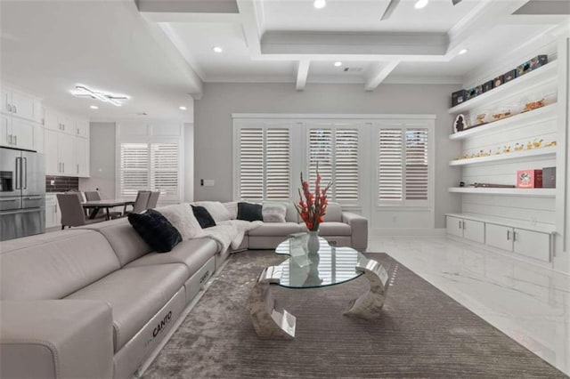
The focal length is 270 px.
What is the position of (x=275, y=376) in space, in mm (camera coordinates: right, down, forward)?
(-49, 985, 1427)

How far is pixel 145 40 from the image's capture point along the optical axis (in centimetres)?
340

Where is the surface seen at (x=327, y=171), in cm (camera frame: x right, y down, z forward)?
(84, -36, 539)

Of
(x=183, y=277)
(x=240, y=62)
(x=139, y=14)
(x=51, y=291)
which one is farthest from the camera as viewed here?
(x=240, y=62)

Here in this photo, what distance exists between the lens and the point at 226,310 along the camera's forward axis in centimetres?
219

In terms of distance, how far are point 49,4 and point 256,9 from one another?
2087 millimetres

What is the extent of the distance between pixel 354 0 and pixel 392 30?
39.0 inches

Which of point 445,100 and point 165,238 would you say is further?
point 445,100

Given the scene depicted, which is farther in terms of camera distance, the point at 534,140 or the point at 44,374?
the point at 534,140

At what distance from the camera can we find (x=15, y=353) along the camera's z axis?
827mm

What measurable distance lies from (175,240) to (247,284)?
83 cm

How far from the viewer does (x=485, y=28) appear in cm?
329

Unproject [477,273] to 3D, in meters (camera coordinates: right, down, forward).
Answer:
(2.25, 0.98, 3.17)

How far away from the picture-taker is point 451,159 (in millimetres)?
5418

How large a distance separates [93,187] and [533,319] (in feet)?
29.7

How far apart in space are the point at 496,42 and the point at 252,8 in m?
3.67

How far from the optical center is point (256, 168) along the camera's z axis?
5387 mm

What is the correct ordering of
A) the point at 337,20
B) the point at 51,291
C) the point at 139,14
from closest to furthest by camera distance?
1. the point at 51,291
2. the point at 139,14
3. the point at 337,20

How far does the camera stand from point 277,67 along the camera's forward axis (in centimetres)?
489

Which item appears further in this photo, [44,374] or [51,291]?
[51,291]

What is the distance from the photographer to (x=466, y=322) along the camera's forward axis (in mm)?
2008

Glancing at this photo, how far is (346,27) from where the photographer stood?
3754mm

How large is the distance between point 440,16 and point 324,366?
4121 mm
